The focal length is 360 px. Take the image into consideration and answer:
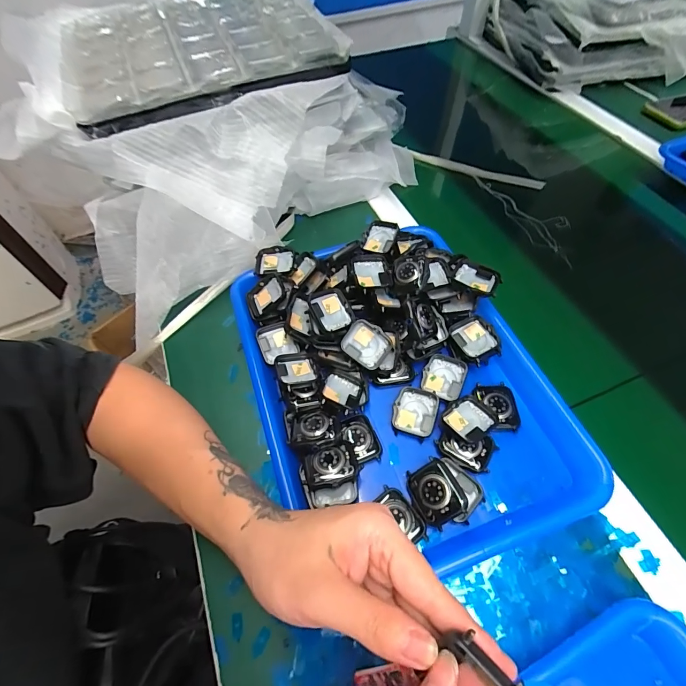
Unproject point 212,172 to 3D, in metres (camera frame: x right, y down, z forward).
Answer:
(-0.134, -0.176, 0.375)

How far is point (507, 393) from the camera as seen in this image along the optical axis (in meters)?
0.337

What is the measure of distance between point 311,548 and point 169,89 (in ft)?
1.449

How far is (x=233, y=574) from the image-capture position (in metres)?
0.281

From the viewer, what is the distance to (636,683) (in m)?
0.234

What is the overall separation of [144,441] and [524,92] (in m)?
0.906

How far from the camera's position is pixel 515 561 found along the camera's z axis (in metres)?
0.272

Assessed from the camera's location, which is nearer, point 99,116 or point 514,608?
point 514,608

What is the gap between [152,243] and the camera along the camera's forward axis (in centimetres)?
38.8

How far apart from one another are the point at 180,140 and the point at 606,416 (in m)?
0.609

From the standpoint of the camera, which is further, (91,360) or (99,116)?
(99,116)

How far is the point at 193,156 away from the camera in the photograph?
0.368m

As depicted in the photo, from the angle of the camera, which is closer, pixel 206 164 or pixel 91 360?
pixel 91 360

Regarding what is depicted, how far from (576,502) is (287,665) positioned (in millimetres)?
239

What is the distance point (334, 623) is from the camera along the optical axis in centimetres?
17.2

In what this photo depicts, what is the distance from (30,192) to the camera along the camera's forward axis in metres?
1.245

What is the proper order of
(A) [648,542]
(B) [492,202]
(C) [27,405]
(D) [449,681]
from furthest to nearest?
(B) [492,202] > (A) [648,542] > (C) [27,405] > (D) [449,681]

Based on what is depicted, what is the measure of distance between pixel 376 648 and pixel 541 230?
47.5 cm

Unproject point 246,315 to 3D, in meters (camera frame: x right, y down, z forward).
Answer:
(-0.101, -0.028, 0.383)

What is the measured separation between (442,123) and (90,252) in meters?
1.394

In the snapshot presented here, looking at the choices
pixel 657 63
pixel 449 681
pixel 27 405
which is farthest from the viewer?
pixel 657 63

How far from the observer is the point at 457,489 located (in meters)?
0.285

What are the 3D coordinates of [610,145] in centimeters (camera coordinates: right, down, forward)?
(57.0, -42.1, 77.5)
